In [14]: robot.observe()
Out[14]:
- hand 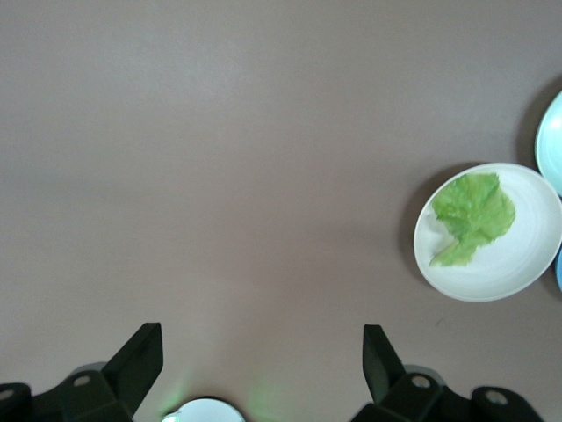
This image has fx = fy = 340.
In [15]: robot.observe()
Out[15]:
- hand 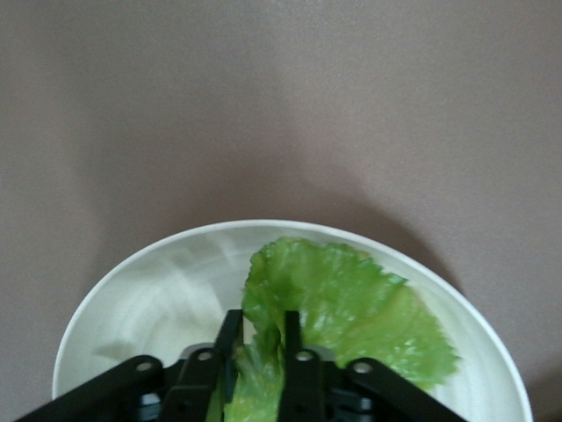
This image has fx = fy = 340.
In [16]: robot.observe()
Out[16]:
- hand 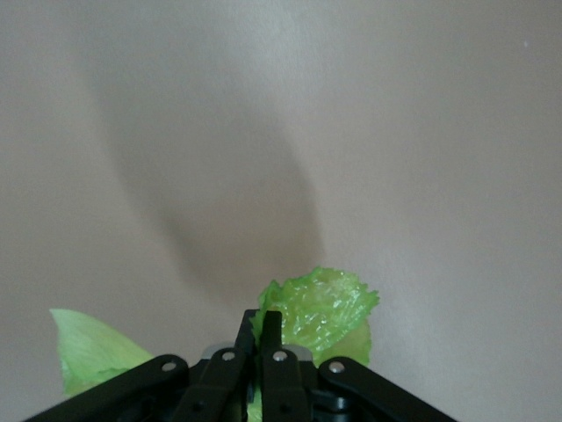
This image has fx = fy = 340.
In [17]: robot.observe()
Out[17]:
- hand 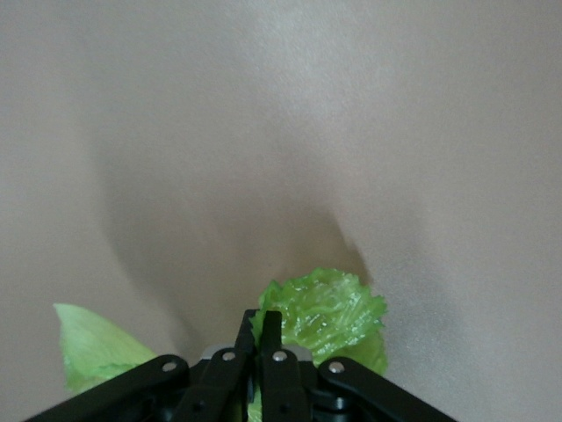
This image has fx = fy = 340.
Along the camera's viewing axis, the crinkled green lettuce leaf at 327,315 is 0.17 m out.
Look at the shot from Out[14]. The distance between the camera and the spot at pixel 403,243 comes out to 0.57 m.
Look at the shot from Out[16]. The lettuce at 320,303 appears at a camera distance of 0.16 m.
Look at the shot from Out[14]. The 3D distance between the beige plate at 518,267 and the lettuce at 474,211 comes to 0.12 m.
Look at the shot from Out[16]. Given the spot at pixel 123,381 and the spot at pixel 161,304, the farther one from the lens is the spot at pixel 161,304.
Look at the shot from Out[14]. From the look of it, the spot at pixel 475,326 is 0.60 m from the camera.
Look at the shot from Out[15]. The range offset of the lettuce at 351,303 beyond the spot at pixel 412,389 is 0.05 m.
